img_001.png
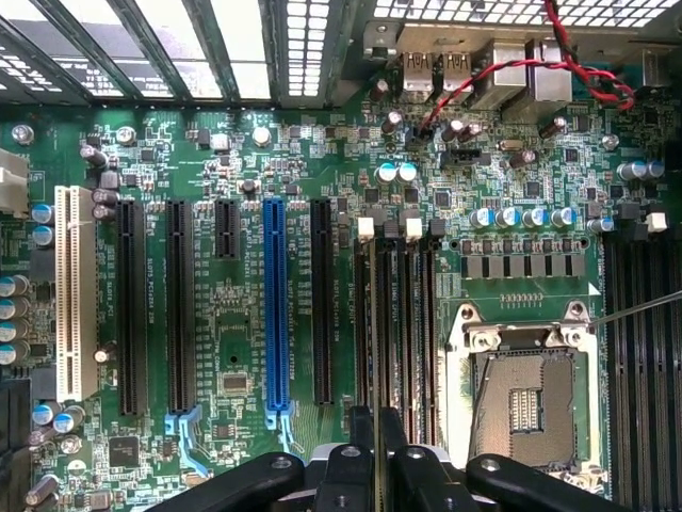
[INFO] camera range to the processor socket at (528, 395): 198 millimeters
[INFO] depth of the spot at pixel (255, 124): 189 millimeters
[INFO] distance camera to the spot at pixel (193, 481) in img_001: 182 millimeters
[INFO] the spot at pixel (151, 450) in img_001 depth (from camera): 181 millimeters
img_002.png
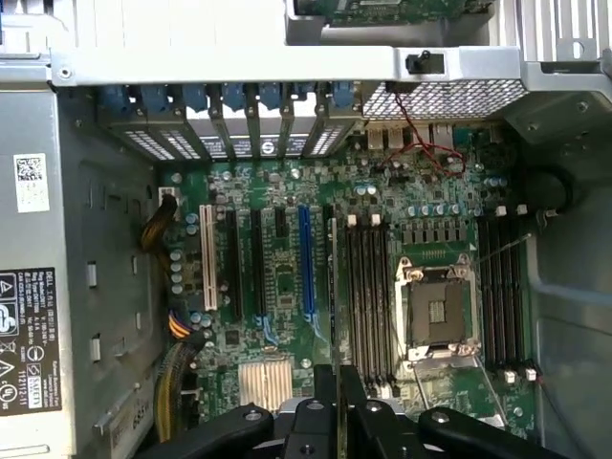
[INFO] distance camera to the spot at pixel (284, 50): 175 millimeters
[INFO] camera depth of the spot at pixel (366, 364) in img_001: 189 millimeters
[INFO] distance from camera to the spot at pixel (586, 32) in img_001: 168 millimeters
